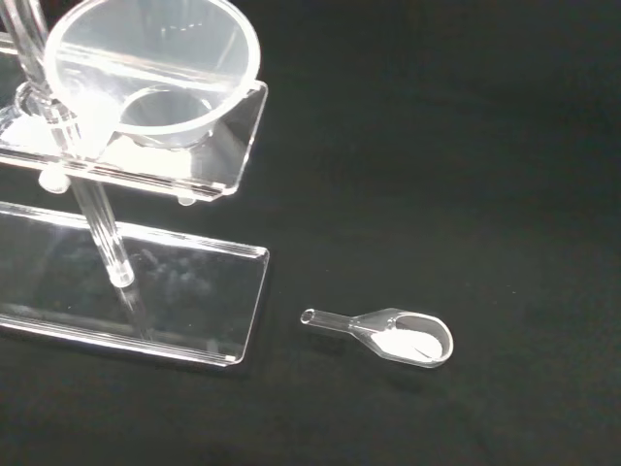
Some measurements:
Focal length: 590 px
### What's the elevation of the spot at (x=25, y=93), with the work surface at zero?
about 7.3 in

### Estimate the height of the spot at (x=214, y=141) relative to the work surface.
about 7.1 in

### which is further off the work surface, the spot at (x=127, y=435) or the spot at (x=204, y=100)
the spot at (x=204, y=100)

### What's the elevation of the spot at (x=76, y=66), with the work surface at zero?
about 8.2 in

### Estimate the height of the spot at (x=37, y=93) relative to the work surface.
about 7.5 in

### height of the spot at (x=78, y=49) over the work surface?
about 8.3 in

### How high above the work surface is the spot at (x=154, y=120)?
about 7.1 in

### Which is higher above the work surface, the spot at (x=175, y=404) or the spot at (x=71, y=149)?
the spot at (x=71, y=149)

